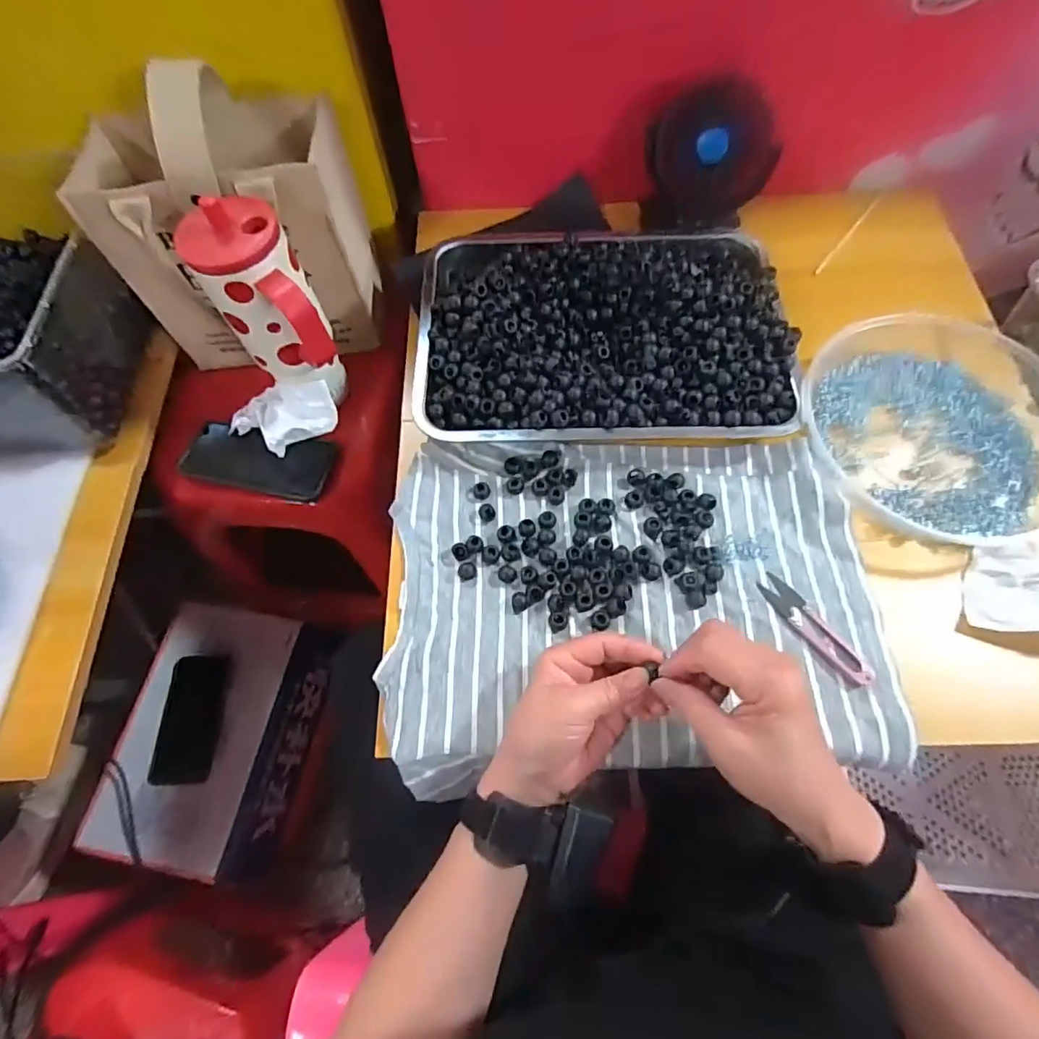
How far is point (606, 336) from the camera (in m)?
0.506
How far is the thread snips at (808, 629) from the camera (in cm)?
43.4
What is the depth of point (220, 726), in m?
0.743
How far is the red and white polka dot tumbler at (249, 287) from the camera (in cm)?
53.3
